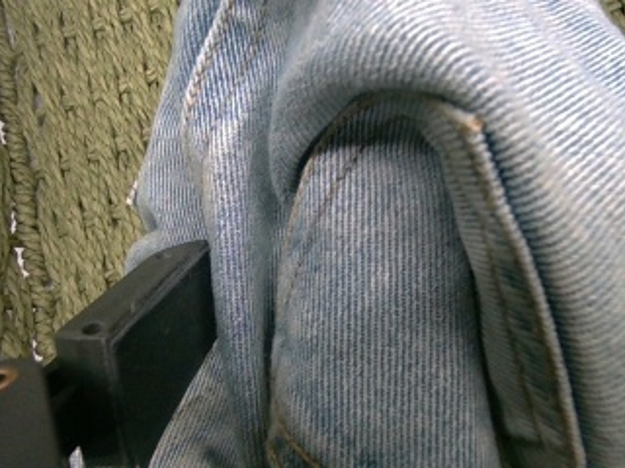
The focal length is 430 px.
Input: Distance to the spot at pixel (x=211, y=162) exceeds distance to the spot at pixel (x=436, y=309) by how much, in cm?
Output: 2.1
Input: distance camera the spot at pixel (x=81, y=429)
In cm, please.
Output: 6.6
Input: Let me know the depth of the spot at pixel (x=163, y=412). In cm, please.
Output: 7.6
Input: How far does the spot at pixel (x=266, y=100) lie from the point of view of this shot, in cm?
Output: 8.3
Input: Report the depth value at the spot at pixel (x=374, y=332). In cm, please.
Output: 6.7
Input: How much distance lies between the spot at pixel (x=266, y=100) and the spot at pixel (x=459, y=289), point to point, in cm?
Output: 5.1
